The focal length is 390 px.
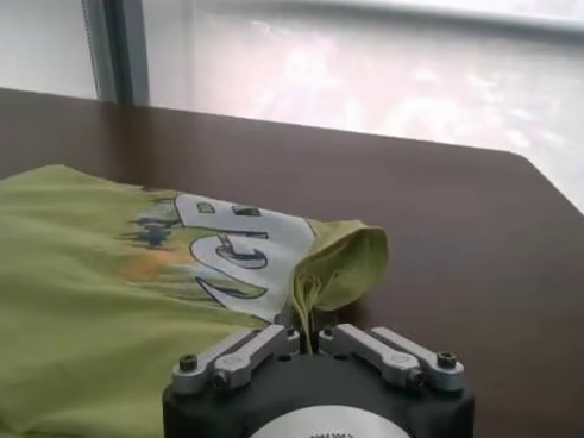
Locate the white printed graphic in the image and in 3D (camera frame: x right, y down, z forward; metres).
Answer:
(230,249), at (-0.043, 0.021, 0.270)

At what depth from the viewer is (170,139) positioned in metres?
0.480

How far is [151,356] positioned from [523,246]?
0.315 meters

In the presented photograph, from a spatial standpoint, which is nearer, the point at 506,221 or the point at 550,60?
the point at 506,221

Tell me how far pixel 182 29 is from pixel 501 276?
663 millimetres

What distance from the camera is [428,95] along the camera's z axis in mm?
724

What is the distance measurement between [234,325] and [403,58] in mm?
623

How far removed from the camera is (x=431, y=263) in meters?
0.306

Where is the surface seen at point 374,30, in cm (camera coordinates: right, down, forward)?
(14.1, -32.5, 68.1)

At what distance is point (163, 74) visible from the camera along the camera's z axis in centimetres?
74.3

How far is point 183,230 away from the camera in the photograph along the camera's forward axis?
28.3 cm

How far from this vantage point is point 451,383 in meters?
0.145

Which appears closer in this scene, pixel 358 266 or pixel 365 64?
pixel 358 266

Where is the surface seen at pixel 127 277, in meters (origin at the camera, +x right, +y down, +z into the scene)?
(-0.101, 0.036, 0.239)

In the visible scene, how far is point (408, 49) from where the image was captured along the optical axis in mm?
691

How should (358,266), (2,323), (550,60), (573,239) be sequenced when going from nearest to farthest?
(2,323) < (358,266) < (573,239) < (550,60)

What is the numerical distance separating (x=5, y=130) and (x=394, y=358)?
507 mm

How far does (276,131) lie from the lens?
1.807 feet
